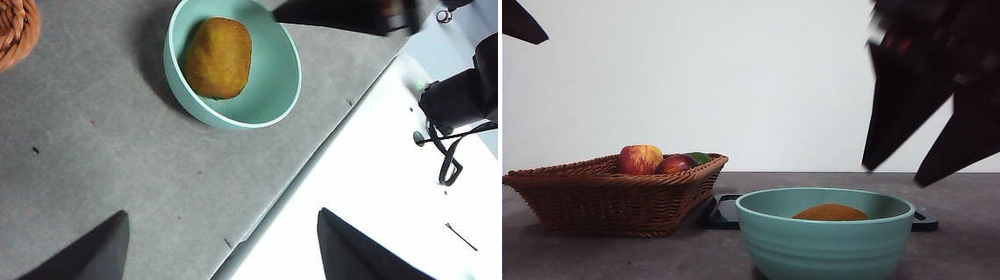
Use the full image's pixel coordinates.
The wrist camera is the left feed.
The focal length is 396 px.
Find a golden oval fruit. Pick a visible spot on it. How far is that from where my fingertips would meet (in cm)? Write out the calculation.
Where the fingertips would meet: pixel (227, 220), depth ≈ 12.3 cm
Golden oval fruit: pixel (218, 57), depth ≈ 31.6 cm
Forward = object depth - fingertip depth = 31.6 - 12.3 = 19.3 cm
Right of the fingertips ≈ -0.6 cm
Down from the fingertips ≈ -8.3 cm
Straight-line distance = sqrt(forward^2 + right^2 + down^2) = sqrt(19.3^2 + (-0.6)^2 + (-8.3)^2) = 21.0 cm
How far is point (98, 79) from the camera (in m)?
0.308
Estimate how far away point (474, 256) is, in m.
0.464
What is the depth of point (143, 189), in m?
0.299
